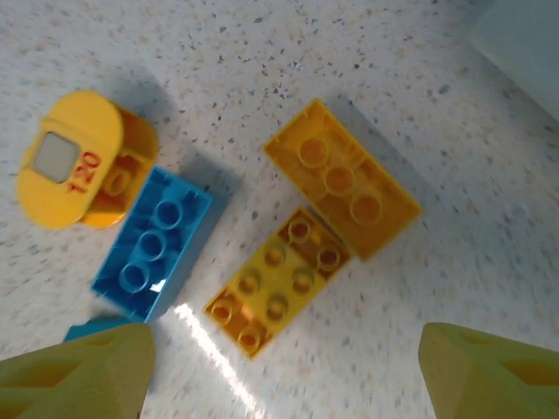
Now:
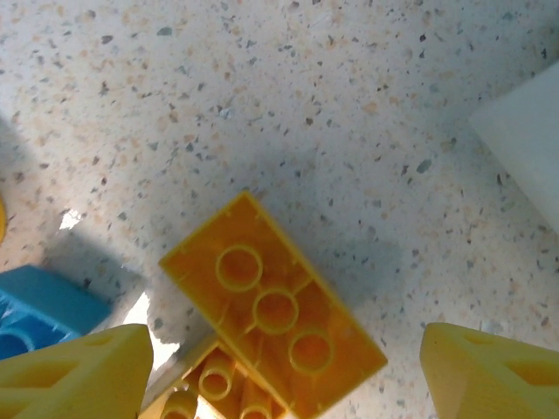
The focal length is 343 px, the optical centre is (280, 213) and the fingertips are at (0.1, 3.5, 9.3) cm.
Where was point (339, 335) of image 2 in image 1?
[386, 197]
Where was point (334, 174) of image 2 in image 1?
[377, 100]
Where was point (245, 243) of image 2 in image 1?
[317, 135]
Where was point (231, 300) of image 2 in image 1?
[308, 176]
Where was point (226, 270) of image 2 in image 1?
[305, 154]
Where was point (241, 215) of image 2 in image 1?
[314, 115]
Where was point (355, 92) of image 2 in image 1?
[388, 43]
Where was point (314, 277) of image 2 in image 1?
[366, 154]
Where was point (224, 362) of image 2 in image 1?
[304, 219]
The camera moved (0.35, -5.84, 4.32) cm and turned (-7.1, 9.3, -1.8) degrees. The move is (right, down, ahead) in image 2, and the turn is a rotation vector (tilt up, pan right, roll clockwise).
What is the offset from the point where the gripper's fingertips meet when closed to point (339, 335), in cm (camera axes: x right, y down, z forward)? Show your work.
Match in image 1: (386, 197)
Lens distortion: small
With the camera's turn undone = (386, 197) rotated by (7.1, -9.3, 1.8) degrees = (329, 158)
Shift in y = 158 - 335 = -177 px
Pixels from centre = 158 - 213 = -55 px
Depth = (focal length * move down - pixels from centre * move ahead) / shift = (343 * (-5.84) - (-55) * 4.32) / (-177) = (-2003.12 - (-237.6)) / (-177) = -1765.52 / (-177) = 10.0 cm
Right of the camera = (x - centre x) * depth / focal length = (339 - 280) * 10.0 / 343 = 1.7 cm
Down from the camera = (y - centre y) * depth / focal length = (335 - 213) * 10.0 / 343 = 3.6 cm
From the fingertips = (right, down, depth) - fingertips = (1.7, 3.6, 10.0) - (0.1, 3.5, 9.3) = (1.6, 0.1, 0.7) cm
Would the fingertips close on that exact spot? maybe
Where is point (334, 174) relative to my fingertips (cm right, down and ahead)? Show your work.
Match in image 1: (377, 100)
Lens distortion: small
With the camera's turn undone = (377, 100) rotated by (7.1, -9.3, 1.8) degrees = (326, 58)
Shift in y = 58 - 174 = -116 px
Pixels from centre = 58 - 213 = -155 px
Depth = (focal length * move down - pixels from centre * move ahead) / shift = (343 * (-5.84) - (-155) * 4.32) / (-116) = (-2003.12 - (-669.6)) / (-116) = -1333.52 / (-116) = 11.5 cm
Right of the camera = (x - centre x) * depth / focal length = (334 - 280) * 11.5 / 343 = 1.8 cm
Down from the camera = (y - centre y) * depth / focal length = (174 - 213) * 11.5 / 343 = -1.3 cm
From the fingertips = (right, down, depth) - fingertips = (1.8, -1.3, 11.5) - (0.1, 3.5, 9.3) = (1.7, -4.8, 2.2) cm
Would the fingertips close on that exact spot? no
